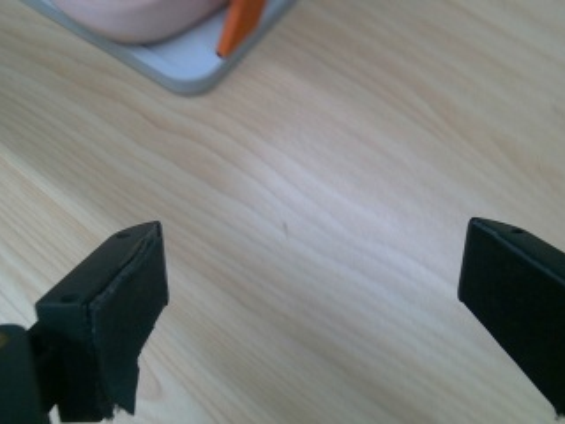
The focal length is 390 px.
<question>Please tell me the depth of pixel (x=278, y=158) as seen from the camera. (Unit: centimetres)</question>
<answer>22.9 cm</answer>
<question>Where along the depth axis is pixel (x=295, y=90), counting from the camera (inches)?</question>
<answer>9.8 in</answer>
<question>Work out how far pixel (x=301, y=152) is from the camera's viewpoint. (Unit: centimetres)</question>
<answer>23.2 cm</answer>
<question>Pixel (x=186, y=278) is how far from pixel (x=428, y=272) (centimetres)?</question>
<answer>13.1 cm</answer>
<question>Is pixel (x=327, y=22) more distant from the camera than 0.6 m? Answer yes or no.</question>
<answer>No</answer>
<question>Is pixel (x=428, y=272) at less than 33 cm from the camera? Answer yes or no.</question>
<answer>Yes</answer>
